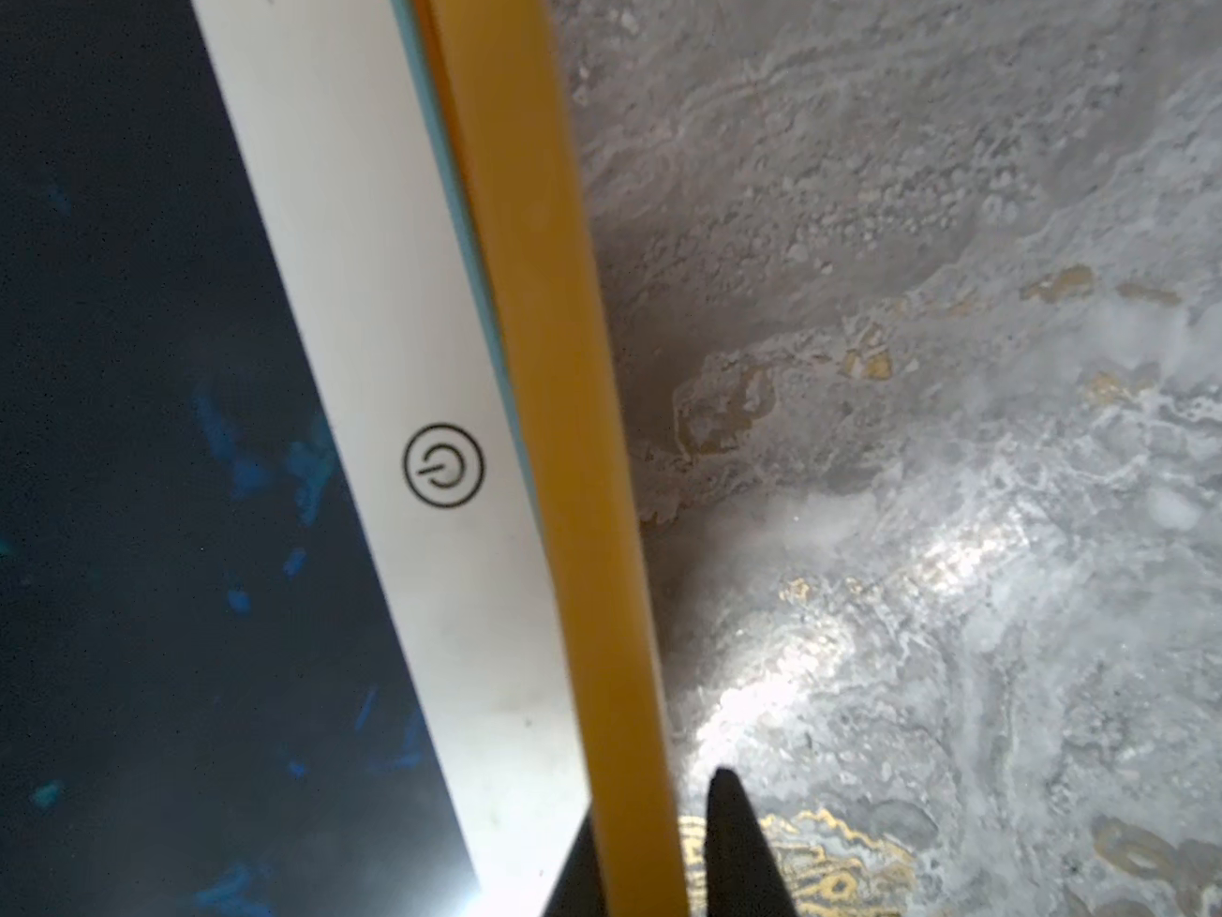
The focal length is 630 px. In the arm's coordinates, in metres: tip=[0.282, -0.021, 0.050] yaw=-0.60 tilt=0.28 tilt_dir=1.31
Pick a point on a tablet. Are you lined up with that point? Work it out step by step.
Tablet: at (191, 755)
Spot straight below the gripper: (700, 668)
Offset right in the picture ≈ -0.095 m
Offset up in the picture ≈ -0.008 m
Picture right, in the arm's axes = (cos(yaw), sin(yaw)) = (cos(-0.60), sin(-0.60)) = (0.825, -0.565)
Picture up, in the arm's axes = (-sin(yaw), cos(yaw)) = (0.565, 0.825)
Move = offset right * picture right + offset up * picture up = -0.095 * (0.825, -0.565) + (-0.008) * (0.565, 0.825) = (-0.083, 0.047) m
New position = tip + move = (0.282, -0.021) + (-0.083, 0.047) = (0.199, 0.026) m
Length of the move = sqrt((-0.083)^2 + 0.047^2) = 0.095 m
Lined up (within 0.02 m)? 0.095 >= 0.02, so no
